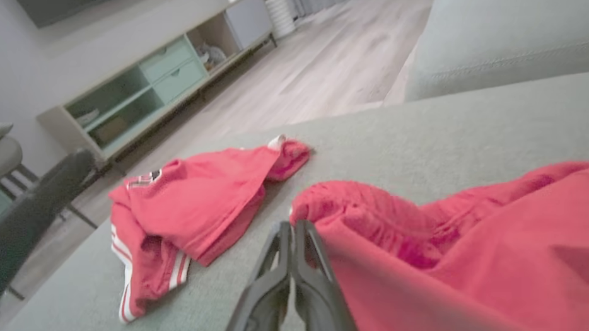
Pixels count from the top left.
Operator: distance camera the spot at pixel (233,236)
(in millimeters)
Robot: ~275 mm
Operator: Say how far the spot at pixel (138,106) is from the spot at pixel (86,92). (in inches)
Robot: ~17.4 in
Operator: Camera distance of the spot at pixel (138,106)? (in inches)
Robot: ~87.1 in
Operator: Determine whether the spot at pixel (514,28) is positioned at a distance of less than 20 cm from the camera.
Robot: no
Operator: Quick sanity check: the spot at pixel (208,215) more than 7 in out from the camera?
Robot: yes
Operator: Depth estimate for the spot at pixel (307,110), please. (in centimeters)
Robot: ~152.3 cm
